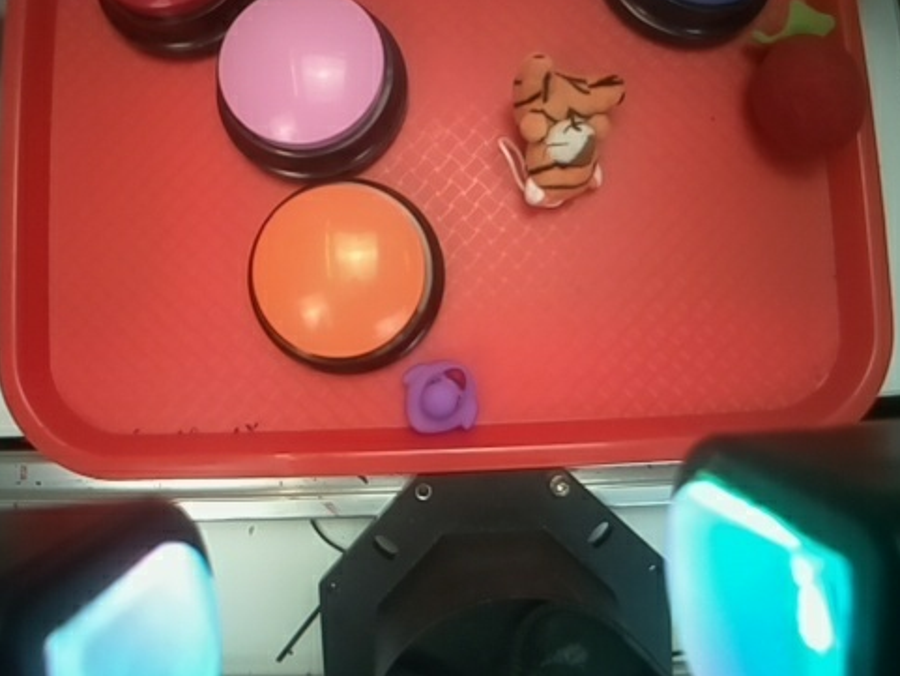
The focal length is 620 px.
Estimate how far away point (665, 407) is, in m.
0.29
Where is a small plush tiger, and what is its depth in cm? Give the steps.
Pixel: (562, 109)
Endpoints: (538, 205), (572, 76)
Apparent span = sqrt((572 - 538)**2 + (205 - 76)**2) = 133 px
True span ~ 5.9 cm
Distance from the camera = focal length * true span / apparent span = 620 * 5.9 / 133 = 27.5 cm
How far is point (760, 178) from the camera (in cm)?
29.8
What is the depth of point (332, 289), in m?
0.27
